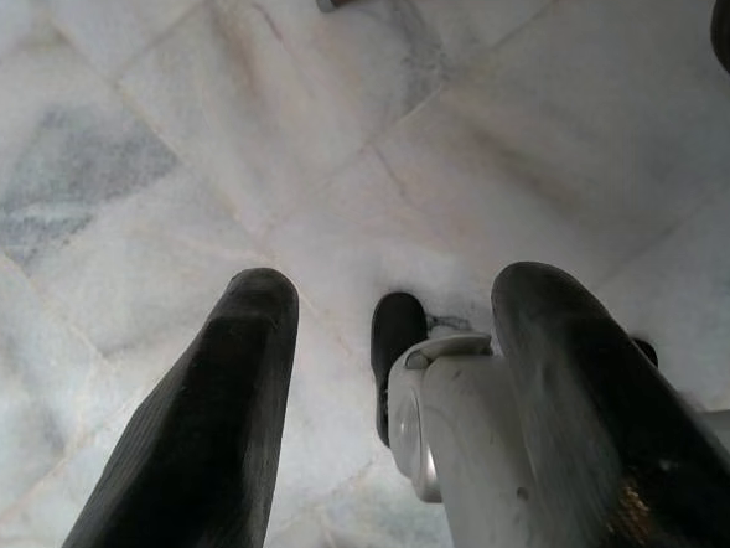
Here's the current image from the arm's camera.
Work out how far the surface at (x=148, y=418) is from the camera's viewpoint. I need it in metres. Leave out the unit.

0.06

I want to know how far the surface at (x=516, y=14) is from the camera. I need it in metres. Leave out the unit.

0.63

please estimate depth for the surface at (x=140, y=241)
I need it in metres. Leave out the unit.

0.64

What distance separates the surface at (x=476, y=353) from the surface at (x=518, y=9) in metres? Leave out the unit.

0.53

